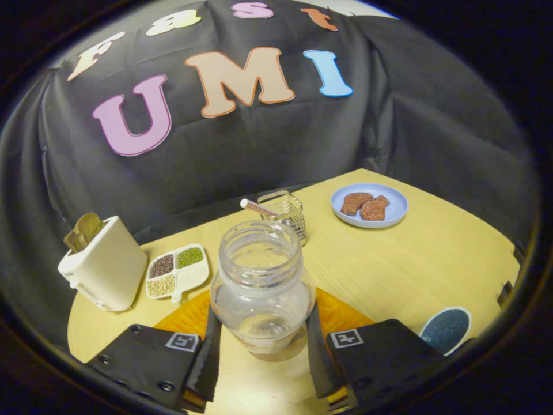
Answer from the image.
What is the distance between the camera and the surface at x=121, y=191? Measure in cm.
Around 48.3 centimeters
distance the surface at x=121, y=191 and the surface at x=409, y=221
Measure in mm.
Around 852 millimeters
